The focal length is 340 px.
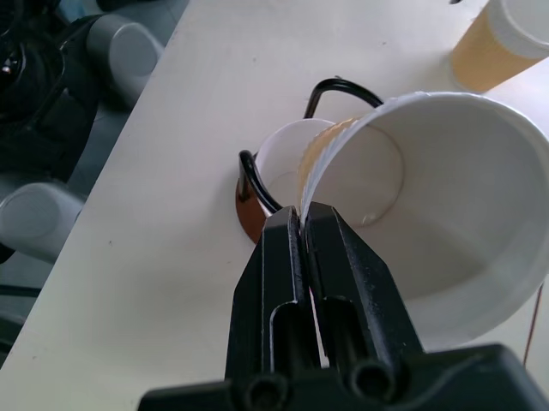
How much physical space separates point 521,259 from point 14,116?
47.1 centimetres

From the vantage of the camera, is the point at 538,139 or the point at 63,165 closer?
the point at 538,139

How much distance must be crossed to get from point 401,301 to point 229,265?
0.22m

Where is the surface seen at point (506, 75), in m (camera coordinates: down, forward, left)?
(-0.112, 0.289, -0.204)

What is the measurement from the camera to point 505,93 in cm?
33.9

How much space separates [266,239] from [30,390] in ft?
0.86

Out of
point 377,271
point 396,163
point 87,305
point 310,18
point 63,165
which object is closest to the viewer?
point 377,271

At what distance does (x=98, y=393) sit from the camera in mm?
242

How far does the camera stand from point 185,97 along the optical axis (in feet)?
0.98

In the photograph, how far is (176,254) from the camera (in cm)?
26.8

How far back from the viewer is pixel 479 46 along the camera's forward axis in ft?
0.93

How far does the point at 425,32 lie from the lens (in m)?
0.35

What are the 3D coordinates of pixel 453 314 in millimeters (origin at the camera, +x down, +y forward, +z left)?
(36, 110, -60)

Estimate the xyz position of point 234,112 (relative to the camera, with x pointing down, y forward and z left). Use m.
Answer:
(-0.083, 0.300, 0.032)

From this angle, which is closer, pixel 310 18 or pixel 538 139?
pixel 538 139

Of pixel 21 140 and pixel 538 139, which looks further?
pixel 21 140

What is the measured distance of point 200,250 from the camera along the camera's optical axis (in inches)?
10.68

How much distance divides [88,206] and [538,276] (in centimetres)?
28.1

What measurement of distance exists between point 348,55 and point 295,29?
58mm

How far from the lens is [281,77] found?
1.032 ft

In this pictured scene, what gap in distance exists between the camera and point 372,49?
337mm

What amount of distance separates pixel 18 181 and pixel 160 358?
0.993 ft

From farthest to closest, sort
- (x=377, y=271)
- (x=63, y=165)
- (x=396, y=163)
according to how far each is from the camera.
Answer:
(x=63, y=165), (x=396, y=163), (x=377, y=271)
